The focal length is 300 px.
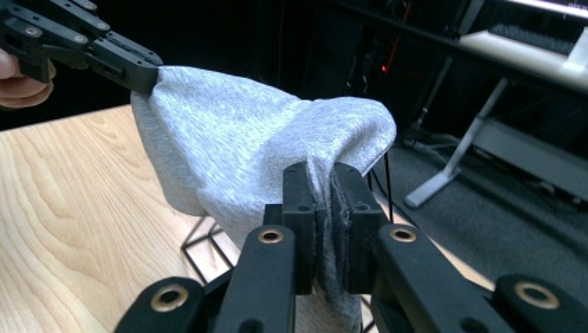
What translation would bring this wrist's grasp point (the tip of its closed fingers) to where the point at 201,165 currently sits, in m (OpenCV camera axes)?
(-0.063, -0.007, 0.067)

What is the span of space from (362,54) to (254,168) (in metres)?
1.783

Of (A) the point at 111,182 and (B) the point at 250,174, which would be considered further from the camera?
(A) the point at 111,182

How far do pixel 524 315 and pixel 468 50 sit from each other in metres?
0.999

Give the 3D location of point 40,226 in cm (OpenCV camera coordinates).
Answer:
(-28.0, 6.7, 33.2)

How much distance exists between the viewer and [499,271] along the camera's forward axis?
3.930ft

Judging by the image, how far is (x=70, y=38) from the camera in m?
0.184

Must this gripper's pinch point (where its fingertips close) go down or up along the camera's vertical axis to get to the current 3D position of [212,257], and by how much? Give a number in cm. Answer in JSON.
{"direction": "down", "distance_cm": 9.5}

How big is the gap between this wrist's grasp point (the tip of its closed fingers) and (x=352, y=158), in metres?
0.030

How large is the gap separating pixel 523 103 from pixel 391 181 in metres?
0.726

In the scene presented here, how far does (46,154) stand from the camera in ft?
1.364

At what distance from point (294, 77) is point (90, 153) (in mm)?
1359

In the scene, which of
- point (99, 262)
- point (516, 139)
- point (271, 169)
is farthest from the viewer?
point (516, 139)

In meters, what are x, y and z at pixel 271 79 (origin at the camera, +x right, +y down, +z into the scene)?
(-0.115, -0.448, 1.565)

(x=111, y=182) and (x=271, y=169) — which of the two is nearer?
(x=271, y=169)

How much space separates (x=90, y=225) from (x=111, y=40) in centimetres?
23.5

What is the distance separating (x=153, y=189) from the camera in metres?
0.397

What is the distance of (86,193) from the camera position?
14.76 inches

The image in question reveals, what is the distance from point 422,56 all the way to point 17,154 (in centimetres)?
165.9

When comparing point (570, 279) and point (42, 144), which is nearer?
point (42, 144)

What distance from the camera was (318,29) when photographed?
1493 millimetres

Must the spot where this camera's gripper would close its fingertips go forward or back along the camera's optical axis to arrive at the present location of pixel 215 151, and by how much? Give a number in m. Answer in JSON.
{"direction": "forward", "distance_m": 0.071}

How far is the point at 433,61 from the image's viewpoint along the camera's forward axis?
1472mm

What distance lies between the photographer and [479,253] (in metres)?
1.253

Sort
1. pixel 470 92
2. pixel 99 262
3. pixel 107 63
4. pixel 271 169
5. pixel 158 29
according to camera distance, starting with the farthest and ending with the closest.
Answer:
1. pixel 470 92
2. pixel 158 29
3. pixel 99 262
4. pixel 107 63
5. pixel 271 169

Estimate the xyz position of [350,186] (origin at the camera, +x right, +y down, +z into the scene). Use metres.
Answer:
(0.017, 0.006, 0.091)

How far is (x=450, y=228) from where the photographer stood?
4.396ft
